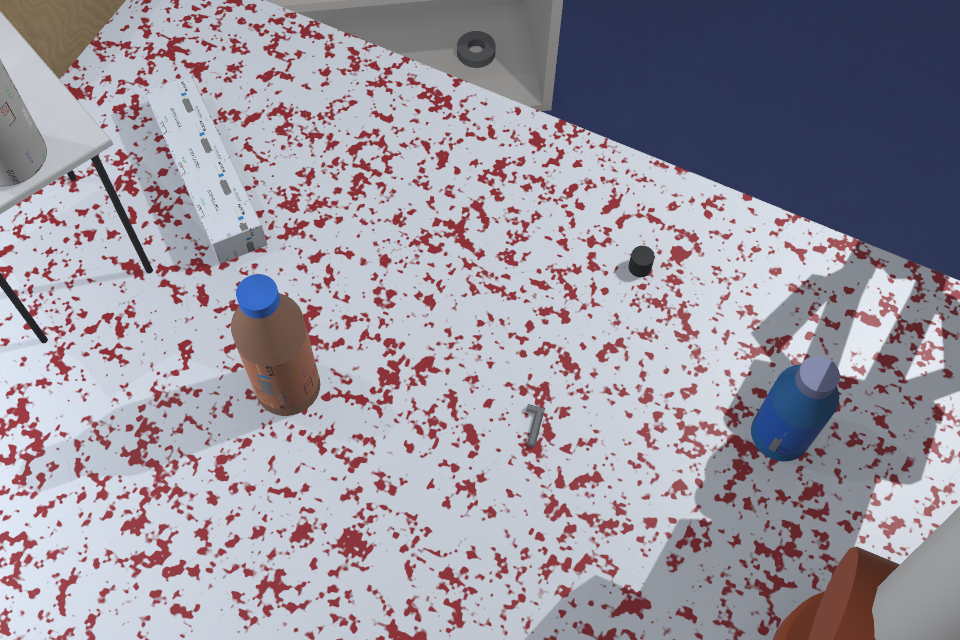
Ranking the cap at column 641, row 261 and pixel column 657, row 31 by depth, the farther comes out as pixel column 657, row 31.
The segment joining the cap at column 641, row 261 and the hex key at column 535, row 423 has a length of 0.177 metres.
The vector from the bottle at column 796, row 409 to the box at column 206, row 169 has a length of 0.553 metres.
